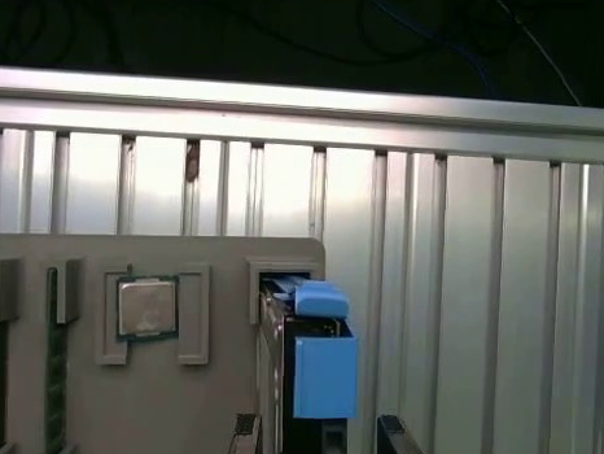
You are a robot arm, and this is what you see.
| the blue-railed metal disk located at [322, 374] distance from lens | 16.5 centimeters. |
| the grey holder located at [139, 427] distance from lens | 30.5 centimeters. |
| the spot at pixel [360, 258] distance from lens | 33.2 centimeters. |
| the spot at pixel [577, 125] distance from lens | 34.8 centimeters. |
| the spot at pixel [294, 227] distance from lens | 32.8 centimeters. |
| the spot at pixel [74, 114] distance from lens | 31.6 centimeters. |
